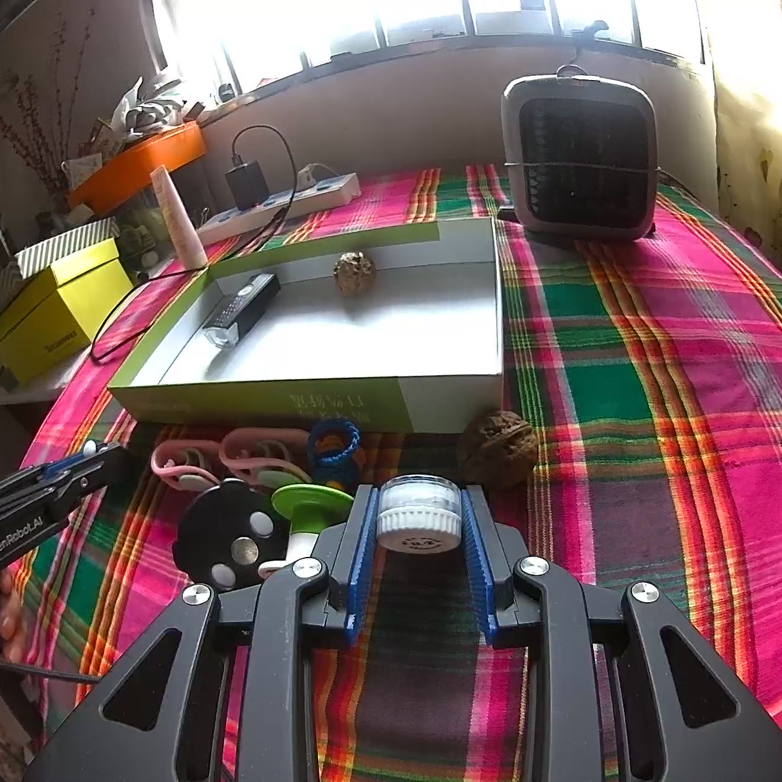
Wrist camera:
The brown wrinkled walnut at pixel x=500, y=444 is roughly 3 cm across.
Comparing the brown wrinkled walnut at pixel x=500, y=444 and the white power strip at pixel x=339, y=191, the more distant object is the white power strip.
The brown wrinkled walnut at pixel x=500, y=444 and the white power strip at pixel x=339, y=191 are 40 cm apart.
